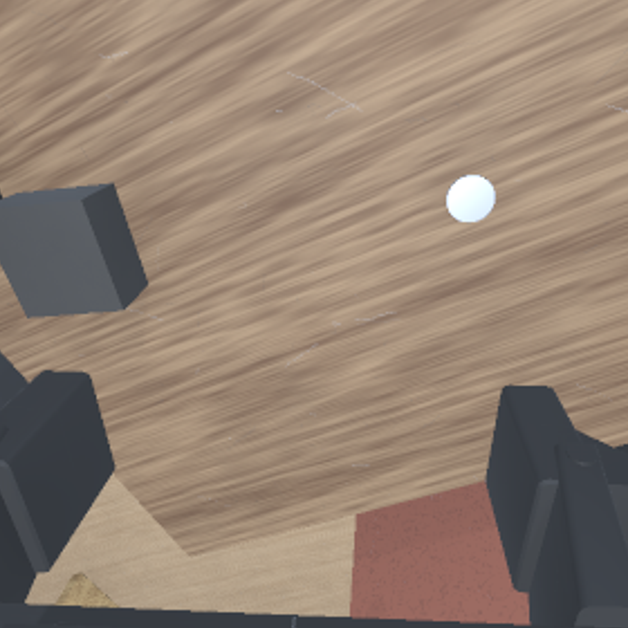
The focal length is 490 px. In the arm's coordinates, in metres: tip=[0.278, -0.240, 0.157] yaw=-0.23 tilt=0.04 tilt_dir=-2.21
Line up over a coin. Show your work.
Coin: at (469, 198)
Spot straight below the gripper: (348, 204)
Gap right in the image ≈ 0.060 m
Gap up in the image ≈ 0.006 m
Image right, in the arm's axes = (cos(yaw), sin(yaw)) = (cos(-0.23), sin(-0.23)) = (0.974, -0.228)
Image up, in the arm's axes = (-sin(yaw), cos(yaw)) = (0.228, 0.974)
Move = gap right × image right + gap up × image up = 0.060 × (0.974, -0.228) + 0.006 × (0.228, 0.974) = (0.060, -0.008) m
Target = tip + move = (0.278, -0.240) + (0.060, -0.008) = (0.338, -0.248) m
Length of the move = √(0.060² + (-0.008)²) = 0.061 m
Already lined up (within 0.02 m)? 0.061 ≥ 0.02, so no
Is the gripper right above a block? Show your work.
Block: at (66, 250)
Spot straight below the gripper: (348, 204)
Gap right in the image ≈ -0.134 m
Gap up in the image ≈ -0.016 m
Image right, in the arm's axes = (cos(yaw), sin(yaw)) = (cos(-0.23), sin(-0.23)) = (0.974, -0.228)
Image up, in the arm's axes = (-sin(yaw), cos(yaw)) = (0.228, 0.974)
Move = gap right × image right + gap up × image up = -0.134 × (0.974, -0.228) + (-0.016) × (0.228, 0.974) = (-0.134, 0.015) m
Target = tip + move = (0.278, -0.240) + (-0.134, 0.015) = (0.144, -0.225) m
Length of the move = √((-0.134)² + 0.015²) = 0.135 m
Lined up (within 0.02 m)? 0.135 ≥ 0.02, so no
